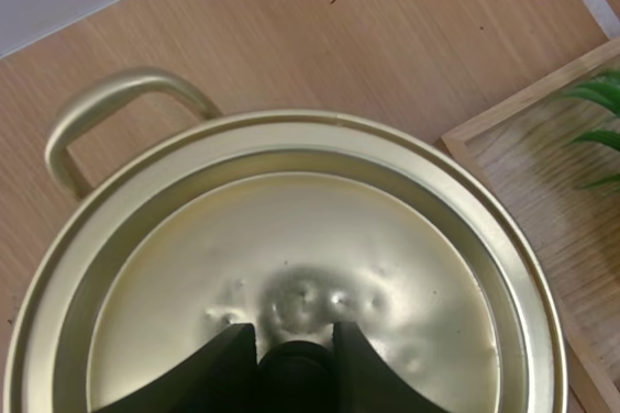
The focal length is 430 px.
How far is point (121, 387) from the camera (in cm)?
13.5
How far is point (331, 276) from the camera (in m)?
0.140
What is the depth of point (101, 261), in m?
0.132
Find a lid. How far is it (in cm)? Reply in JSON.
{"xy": [291, 223], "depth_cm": 14.0}
